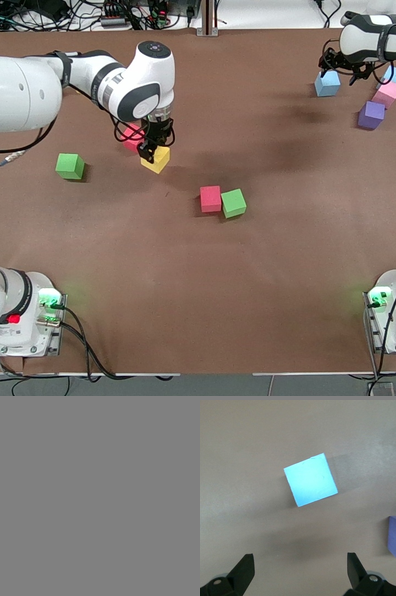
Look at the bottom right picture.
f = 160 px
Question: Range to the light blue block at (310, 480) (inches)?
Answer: 8.9 in

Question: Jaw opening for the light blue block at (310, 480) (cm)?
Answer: 6.1 cm

